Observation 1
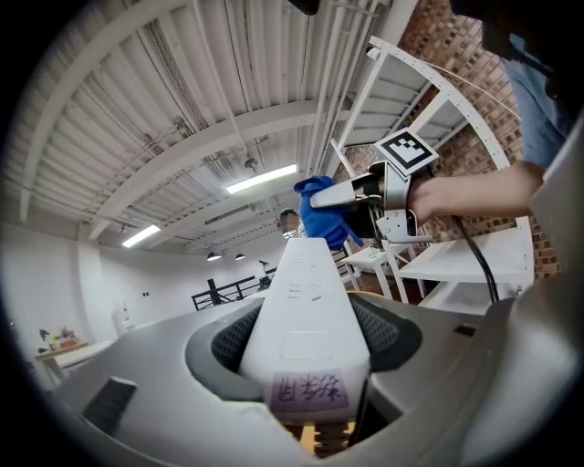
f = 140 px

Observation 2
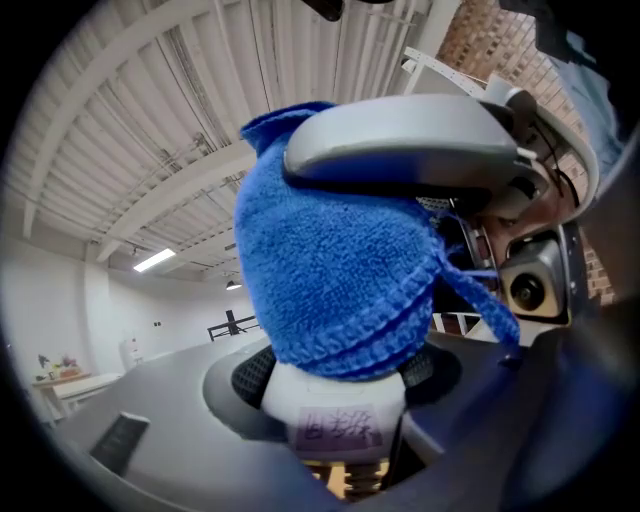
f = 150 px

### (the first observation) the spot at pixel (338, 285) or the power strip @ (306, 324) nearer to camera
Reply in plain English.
Going with the power strip @ (306, 324).

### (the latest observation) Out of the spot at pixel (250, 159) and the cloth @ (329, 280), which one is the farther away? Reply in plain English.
I think the spot at pixel (250, 159).

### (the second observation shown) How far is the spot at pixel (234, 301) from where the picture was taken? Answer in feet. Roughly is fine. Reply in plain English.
Approximately 14 ft.

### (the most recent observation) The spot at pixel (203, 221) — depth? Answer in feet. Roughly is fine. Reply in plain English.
About 8 ft from the camera.

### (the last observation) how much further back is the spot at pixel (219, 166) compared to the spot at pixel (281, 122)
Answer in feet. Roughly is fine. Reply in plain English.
Just about 4 ft.

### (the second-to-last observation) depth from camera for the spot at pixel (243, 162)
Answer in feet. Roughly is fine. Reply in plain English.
The depth is 7 ft.

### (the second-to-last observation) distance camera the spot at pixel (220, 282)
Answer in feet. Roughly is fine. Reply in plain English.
Estimated at 14 ft.

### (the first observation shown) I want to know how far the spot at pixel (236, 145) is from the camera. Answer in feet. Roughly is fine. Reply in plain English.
The camera is 6 ft from the spot at pixel (236, 145).

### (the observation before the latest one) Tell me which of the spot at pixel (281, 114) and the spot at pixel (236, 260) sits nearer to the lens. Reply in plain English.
It's the spot at pixel (281, 114).

